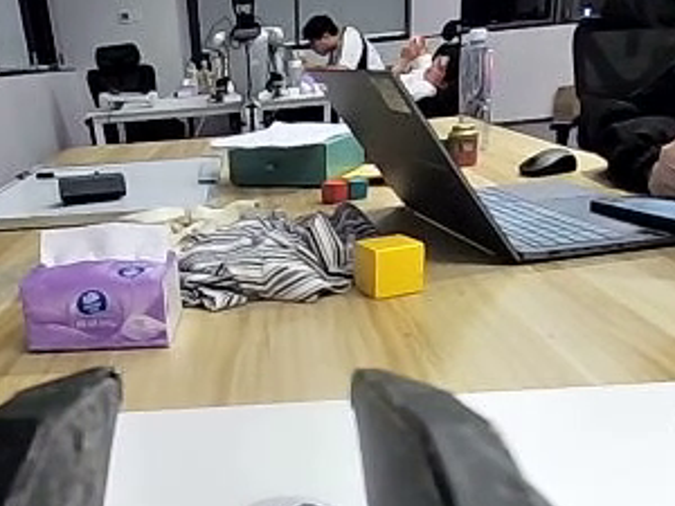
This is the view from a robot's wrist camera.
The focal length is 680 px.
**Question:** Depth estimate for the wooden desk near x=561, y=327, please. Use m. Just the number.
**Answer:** 0.541

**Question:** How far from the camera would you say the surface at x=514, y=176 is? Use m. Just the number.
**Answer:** 1.112

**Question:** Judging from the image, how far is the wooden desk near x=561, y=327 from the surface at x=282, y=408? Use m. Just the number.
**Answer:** 0.244

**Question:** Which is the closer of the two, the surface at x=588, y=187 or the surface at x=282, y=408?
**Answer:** surface at x=282, y=408

